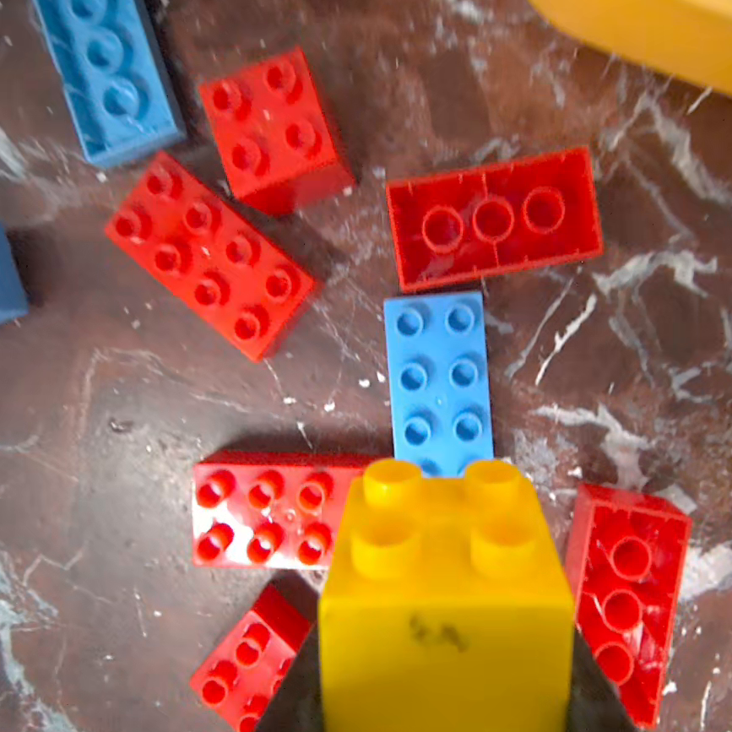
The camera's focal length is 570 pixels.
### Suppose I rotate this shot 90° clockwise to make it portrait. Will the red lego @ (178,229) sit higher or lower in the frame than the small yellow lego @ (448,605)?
Higher

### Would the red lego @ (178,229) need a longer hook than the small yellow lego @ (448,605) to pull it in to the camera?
Yes

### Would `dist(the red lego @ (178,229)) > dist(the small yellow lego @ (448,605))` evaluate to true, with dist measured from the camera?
Yes

